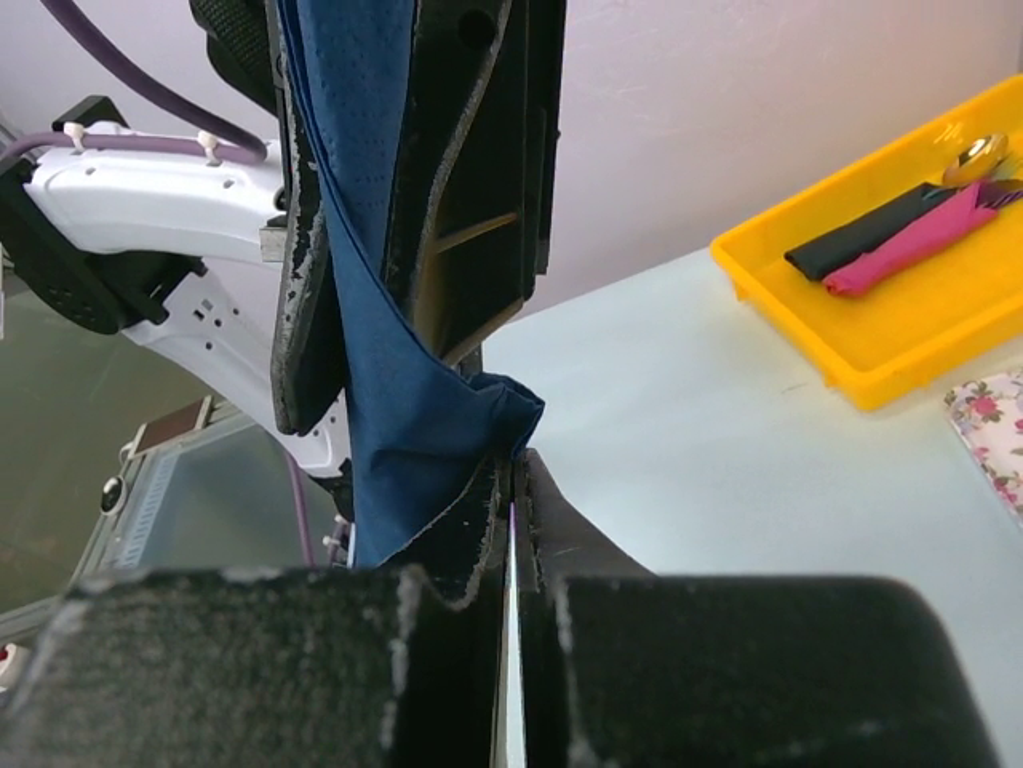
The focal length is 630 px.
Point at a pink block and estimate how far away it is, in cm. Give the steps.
Pixel: (927, 228)
Edge pixels: (832, 292), (977, 204)
Size in pixels = √((977 − 832)² + (292 − 204)²) = 170 px
Real size ≈ 16.3 cm
Depth = focal length × real size / size in pixels = 630 × 16.3 / 170 = 60.4 cm
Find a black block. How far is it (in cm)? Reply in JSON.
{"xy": [863, 244], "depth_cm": 62.9}
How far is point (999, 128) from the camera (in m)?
0.653
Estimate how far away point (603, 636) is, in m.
0.032
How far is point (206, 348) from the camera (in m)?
0.452
